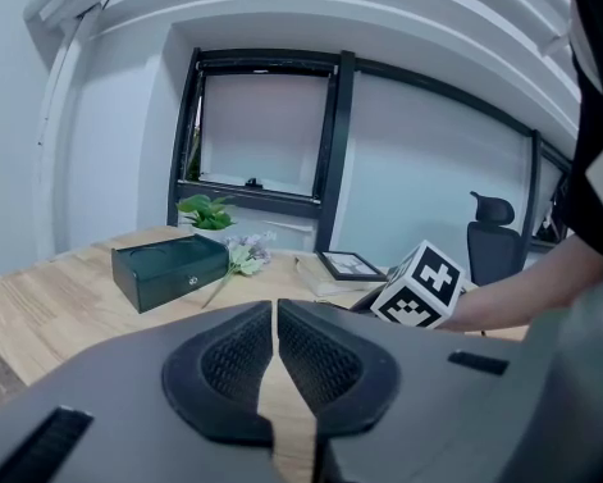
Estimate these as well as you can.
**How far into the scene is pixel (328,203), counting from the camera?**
about 99.7 centimeters

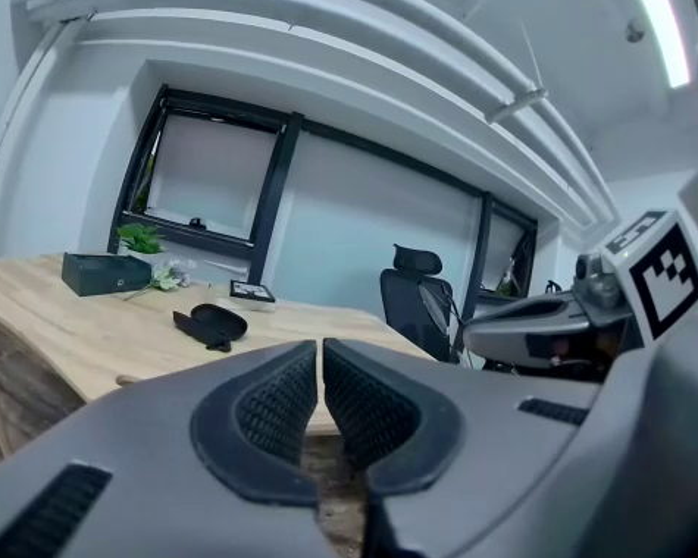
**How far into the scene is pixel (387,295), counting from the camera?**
about 114.2 centimeters

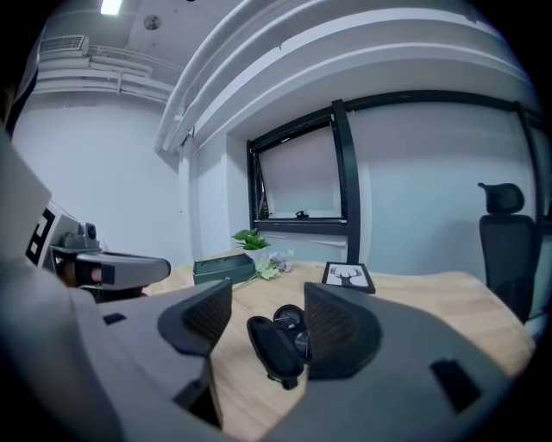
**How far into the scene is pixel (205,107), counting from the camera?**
about 85.0 centimeters

